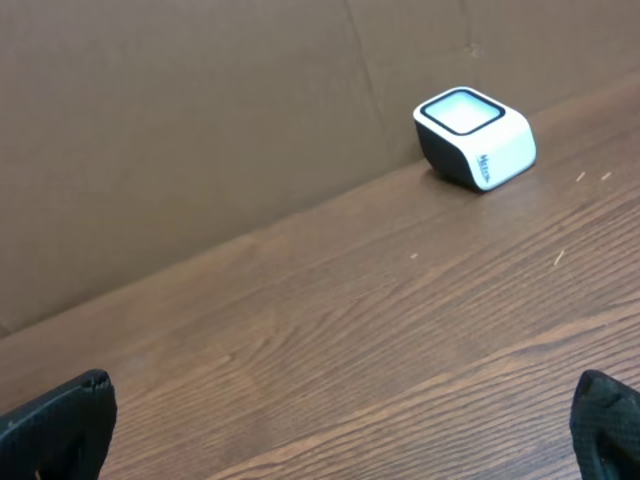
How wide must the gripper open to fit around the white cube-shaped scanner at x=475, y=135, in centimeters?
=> 11.6 cm
